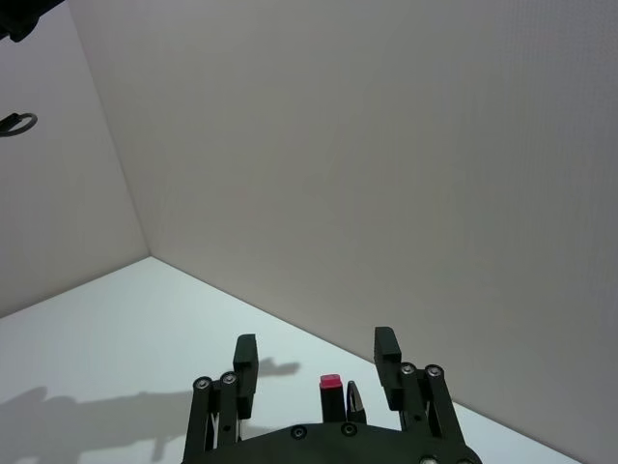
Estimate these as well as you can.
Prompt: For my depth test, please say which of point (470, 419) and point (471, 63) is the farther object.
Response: point (470, 419)

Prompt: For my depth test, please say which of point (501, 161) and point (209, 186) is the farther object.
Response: point (209, 186)

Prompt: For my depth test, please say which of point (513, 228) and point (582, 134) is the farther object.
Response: point (513, 228)

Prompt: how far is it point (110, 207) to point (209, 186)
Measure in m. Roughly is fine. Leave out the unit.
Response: 0.33

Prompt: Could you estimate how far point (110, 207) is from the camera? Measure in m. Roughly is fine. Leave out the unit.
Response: 0.77

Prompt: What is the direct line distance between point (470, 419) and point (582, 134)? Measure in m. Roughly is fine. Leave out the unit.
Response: 0.27

